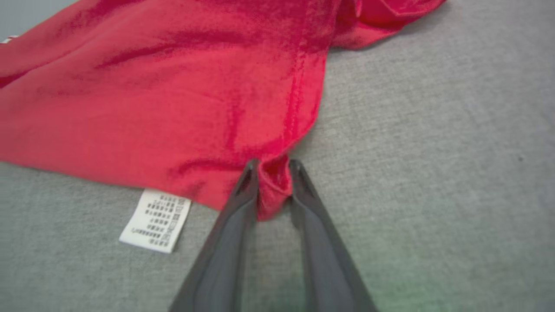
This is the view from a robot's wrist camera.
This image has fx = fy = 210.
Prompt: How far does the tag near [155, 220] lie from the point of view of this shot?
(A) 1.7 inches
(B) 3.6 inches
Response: B

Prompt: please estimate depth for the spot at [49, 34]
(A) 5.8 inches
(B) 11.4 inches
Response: A

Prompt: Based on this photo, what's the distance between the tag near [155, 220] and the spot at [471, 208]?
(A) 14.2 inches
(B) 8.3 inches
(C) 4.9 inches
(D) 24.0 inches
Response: C

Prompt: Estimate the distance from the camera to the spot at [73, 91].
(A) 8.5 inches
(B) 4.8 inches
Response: B

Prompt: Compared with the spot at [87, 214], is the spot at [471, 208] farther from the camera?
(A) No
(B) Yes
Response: A

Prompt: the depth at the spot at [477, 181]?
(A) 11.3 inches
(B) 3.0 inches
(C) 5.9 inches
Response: B

